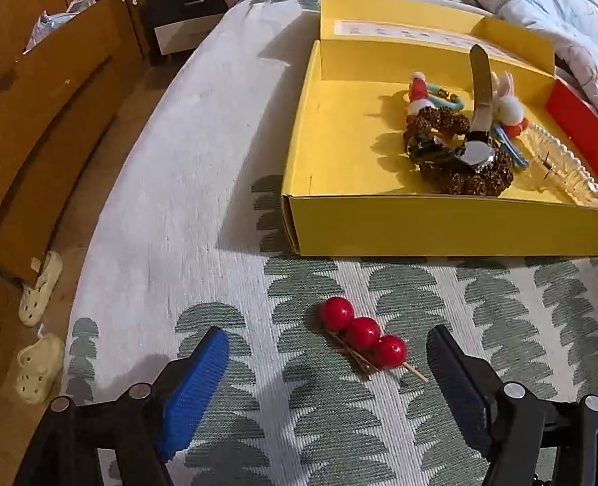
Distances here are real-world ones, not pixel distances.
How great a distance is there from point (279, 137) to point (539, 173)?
0.763ft

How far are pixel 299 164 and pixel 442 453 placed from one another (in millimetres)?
189

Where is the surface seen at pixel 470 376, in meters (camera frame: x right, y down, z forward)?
(0.051, 0.040, 0.075)

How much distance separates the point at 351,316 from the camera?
16.6 centimetres

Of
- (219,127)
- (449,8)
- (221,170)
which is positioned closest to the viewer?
(221,170)

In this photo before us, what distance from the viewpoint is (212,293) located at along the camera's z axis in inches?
7.35

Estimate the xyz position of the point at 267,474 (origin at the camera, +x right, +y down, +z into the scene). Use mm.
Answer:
(-19, 121, 128)

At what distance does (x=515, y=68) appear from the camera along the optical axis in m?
0.270

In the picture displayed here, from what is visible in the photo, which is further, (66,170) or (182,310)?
(66,170)

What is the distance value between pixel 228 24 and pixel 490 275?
64.4cm

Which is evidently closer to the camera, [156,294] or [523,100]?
[156,294]

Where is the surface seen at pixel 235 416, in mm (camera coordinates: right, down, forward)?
(-36, 95, 148)

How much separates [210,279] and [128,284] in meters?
0.073

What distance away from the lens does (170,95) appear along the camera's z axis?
366 millimetres

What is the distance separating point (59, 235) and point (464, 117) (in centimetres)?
108.4

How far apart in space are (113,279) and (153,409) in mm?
180

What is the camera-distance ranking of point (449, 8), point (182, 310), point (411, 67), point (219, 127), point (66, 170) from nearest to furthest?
point (182, 310) < point (219, 127) < point (411, 67) < point (449, 8) < point (66, 170)

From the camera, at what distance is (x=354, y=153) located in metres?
0.246

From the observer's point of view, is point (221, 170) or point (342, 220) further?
point (221, 170)

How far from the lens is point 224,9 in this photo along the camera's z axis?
3.526 feet

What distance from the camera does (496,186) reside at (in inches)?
7.43

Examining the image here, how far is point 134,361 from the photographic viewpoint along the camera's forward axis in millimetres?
170

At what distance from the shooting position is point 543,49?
10.28 inches
